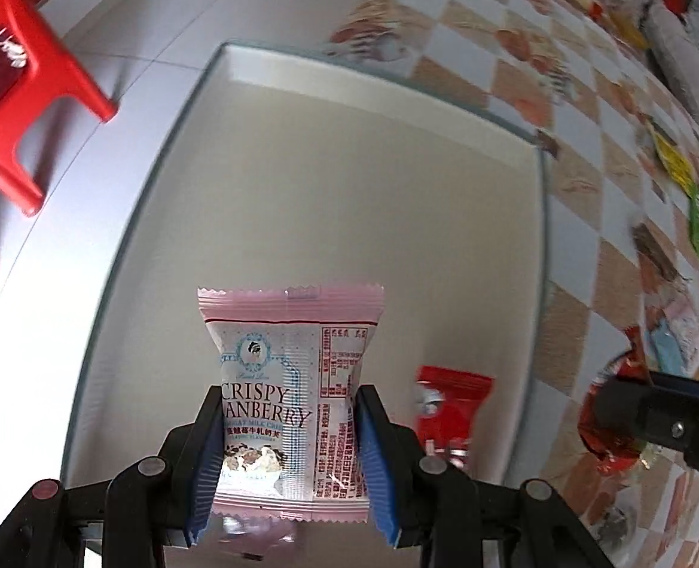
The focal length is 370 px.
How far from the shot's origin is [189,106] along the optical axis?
17.1cm

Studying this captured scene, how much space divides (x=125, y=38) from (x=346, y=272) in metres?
1.336

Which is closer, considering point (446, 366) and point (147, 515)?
point (147, 515)

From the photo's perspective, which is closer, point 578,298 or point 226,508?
point 226,508

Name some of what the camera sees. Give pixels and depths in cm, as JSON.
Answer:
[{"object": "red packet", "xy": [446, 411], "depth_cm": 17.3}, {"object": "pink packet", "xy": [291, 405], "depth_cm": 10.1}, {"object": "cream tray", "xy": [360, 207], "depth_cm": 20.6}]

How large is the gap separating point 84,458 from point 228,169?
18.0cm

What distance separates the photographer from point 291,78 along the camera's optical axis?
207 mm

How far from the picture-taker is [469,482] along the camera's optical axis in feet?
0.235

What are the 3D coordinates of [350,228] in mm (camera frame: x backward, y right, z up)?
(-202, 1, 31)

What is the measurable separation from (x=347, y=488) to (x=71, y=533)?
0.270ft

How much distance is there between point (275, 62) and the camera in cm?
19.5

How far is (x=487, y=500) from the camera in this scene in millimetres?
71

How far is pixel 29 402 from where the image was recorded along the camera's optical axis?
0.594 meters

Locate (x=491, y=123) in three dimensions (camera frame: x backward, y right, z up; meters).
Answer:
(-0.207, 0.093, 0.101)

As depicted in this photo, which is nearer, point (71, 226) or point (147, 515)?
point (147, 515)

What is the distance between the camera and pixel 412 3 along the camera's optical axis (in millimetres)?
279

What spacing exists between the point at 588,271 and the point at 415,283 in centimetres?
15.3

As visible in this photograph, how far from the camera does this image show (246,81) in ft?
0.701
